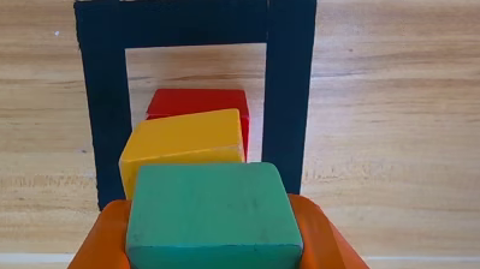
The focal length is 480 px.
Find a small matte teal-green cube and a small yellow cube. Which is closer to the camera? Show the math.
Small matte teal-green cube: pixel (212, 245), depth ~ 11.0 cm
Small yellow cube: pixel (182, 145), depth ~ 14.8 cm
Compare the depths: 11.0 < 14.8
Answer: small matte teal-green cube
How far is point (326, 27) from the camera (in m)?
0.200
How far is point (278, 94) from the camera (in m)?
0.214
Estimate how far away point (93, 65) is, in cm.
21.4
